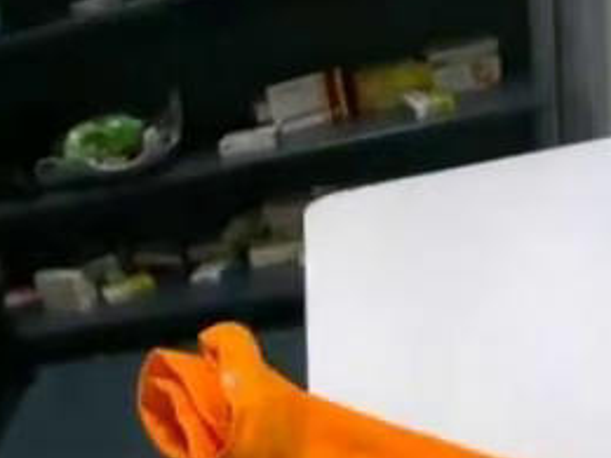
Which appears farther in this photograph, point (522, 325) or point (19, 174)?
point (19, 174)

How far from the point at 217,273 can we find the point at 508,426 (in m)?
1.600

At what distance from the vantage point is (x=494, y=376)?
41.0 centimetres

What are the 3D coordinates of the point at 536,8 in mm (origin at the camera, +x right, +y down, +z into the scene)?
(483, -463, 1800)

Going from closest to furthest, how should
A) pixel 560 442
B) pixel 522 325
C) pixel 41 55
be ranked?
pixel 560 442 → pixel 522 325 → pixel 41 55

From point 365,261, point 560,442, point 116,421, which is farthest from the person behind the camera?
point 116,421

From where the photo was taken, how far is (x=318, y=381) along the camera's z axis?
0.434m

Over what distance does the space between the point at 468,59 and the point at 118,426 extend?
3.663 feet

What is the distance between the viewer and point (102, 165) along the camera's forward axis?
173.7cm

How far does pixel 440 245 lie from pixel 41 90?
5.262ft

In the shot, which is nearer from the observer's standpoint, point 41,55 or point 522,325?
point 522,325

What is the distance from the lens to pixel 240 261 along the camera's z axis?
1971 mm

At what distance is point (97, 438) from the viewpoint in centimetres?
165.2

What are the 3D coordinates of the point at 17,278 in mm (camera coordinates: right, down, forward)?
(-797, 133, 2062)

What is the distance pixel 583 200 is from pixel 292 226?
55.91 inches

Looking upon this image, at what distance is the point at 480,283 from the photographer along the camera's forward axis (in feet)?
1.612

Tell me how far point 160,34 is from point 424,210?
141.9 centimetres

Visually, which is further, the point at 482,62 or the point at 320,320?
the point at 482,62

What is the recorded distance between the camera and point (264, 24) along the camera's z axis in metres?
1.865

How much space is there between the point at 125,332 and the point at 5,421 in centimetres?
39.7

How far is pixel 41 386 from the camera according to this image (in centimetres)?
187.8

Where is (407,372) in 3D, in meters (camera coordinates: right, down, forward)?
(0.054, 0.078, 0.426)

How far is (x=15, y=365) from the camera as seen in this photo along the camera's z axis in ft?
6.531
